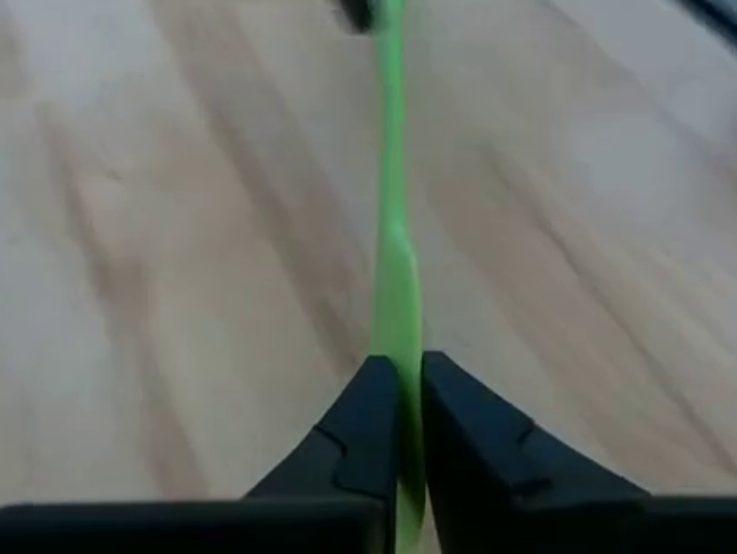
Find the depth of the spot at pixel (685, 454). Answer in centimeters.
13.0 centimeters
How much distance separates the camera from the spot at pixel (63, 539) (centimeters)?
3.5 centimeters
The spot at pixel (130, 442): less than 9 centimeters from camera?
nope
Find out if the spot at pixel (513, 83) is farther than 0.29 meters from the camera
nope
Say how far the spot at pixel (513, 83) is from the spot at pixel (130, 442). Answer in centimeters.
16.1 centimeters
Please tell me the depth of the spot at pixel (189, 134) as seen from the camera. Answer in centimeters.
17.4 centimeters
